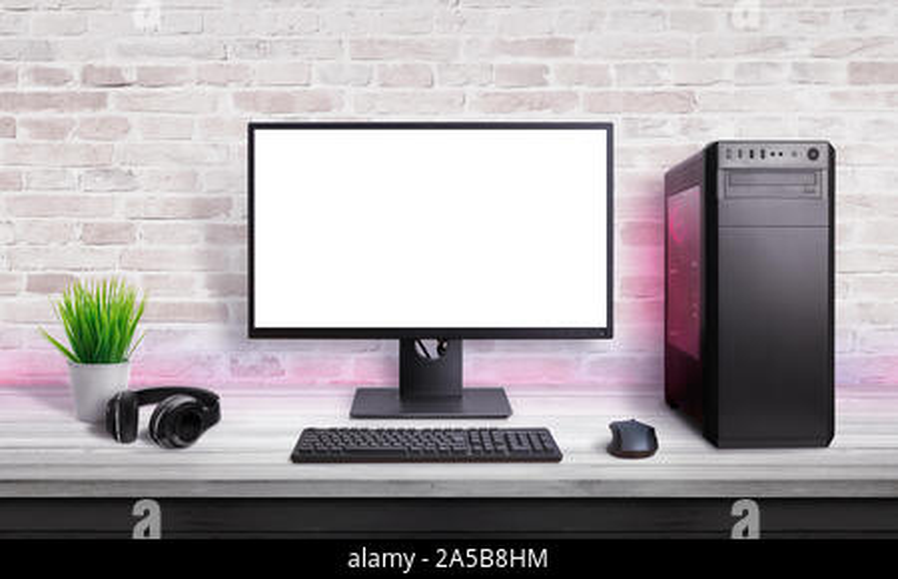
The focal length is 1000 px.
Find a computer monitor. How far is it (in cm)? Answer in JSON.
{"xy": [432, 242], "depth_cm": 183.2}
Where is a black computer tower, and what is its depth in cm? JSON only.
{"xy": [753, 294], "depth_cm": 156.6}
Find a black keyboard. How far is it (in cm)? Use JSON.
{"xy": [426, 446], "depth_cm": 152.0}
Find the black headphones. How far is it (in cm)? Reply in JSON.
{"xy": [166, 416], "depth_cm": 155.6}
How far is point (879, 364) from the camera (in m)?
2.088
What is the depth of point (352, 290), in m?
1.836
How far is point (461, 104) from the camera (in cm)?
207.0
